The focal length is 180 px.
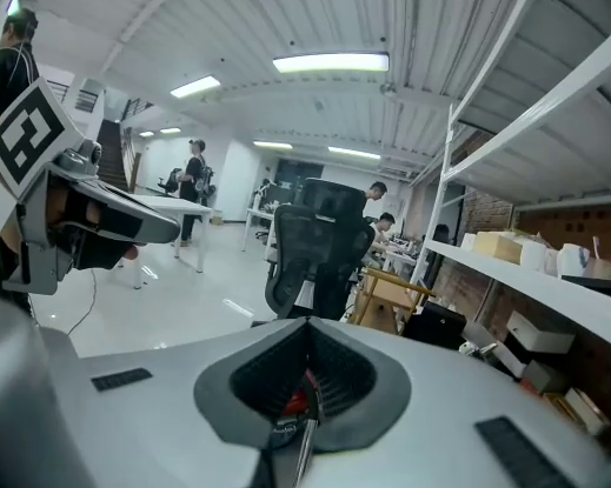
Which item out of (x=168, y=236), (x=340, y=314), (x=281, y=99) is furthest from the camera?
(x=281, y=99)

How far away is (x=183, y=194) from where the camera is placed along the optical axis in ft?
7.564

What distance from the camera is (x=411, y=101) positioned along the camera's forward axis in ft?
5.268

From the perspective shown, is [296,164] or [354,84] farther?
[296,164]

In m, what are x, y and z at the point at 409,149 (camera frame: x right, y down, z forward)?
(2.332, -2.096, 3.327)

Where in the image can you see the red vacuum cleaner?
(297, 402)

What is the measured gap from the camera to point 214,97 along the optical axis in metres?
2.491

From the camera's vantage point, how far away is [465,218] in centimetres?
152.4

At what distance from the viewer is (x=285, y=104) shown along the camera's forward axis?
8.907 ft

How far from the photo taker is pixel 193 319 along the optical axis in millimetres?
1205

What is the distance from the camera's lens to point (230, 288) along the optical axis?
5.879 feet

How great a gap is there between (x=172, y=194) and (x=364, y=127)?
559.8 cm

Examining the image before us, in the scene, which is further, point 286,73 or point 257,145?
point 257,145

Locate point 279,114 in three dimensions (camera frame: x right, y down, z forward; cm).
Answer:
(-55.3, -268.4, 314.3)

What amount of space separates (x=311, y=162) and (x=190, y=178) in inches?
115.08

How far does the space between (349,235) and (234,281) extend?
62.72 inches

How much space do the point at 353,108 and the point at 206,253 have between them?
334.5cm

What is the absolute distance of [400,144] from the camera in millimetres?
3208
